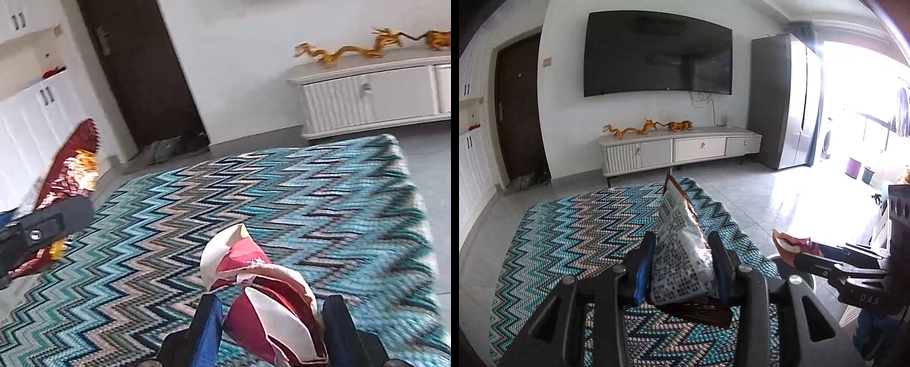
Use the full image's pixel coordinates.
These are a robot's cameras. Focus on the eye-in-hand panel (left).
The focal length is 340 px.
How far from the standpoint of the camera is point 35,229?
14.5 centimetres

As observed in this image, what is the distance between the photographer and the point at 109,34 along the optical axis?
8.078ft

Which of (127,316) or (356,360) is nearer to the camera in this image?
(356,360)

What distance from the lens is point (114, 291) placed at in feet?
1.331

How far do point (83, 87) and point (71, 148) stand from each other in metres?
2.661

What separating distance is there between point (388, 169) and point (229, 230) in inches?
12.97

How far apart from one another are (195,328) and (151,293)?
29.8 cm

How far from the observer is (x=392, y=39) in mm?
1330

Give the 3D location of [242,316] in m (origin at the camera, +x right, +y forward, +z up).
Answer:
(0.005, 0.110, -0.045)

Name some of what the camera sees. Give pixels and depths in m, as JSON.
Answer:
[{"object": "dark door", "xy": [128, 33], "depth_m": 2.411}]

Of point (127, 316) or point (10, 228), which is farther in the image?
point (127, 316)

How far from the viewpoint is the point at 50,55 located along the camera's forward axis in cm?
241.6

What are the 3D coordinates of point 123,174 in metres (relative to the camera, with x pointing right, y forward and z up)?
(-0.776, 2.507, 0.075)

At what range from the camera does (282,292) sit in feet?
0.375

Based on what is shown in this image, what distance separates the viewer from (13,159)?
1897 millimetres

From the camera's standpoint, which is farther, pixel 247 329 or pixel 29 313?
pixel 29 313

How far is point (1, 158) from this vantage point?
5.933 ft

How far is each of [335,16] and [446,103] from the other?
2.176ft
